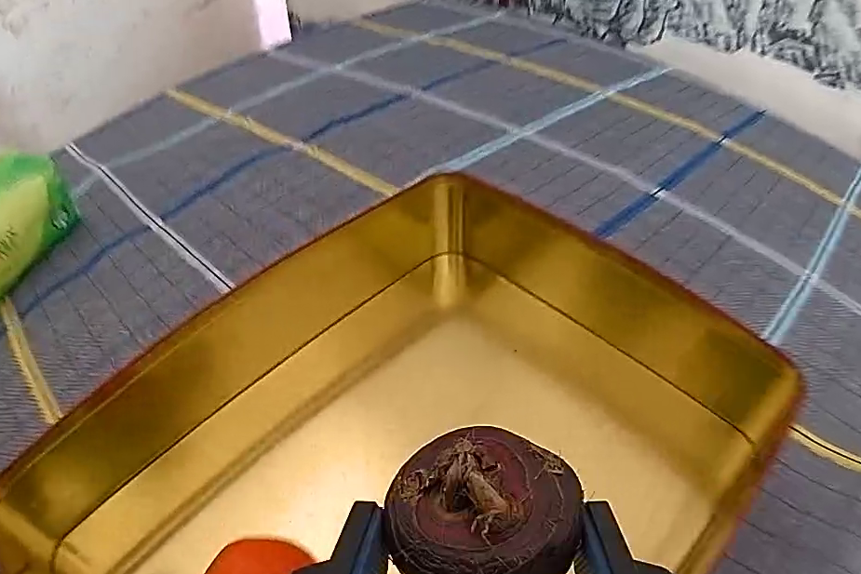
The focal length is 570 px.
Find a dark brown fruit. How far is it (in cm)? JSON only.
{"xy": [480, 510], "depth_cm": 10.7}
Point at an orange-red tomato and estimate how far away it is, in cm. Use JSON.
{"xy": [248, 573], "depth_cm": 14.3}
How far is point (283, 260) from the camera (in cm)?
20.2
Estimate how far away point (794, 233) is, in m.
0.306
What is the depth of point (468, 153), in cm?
34.5
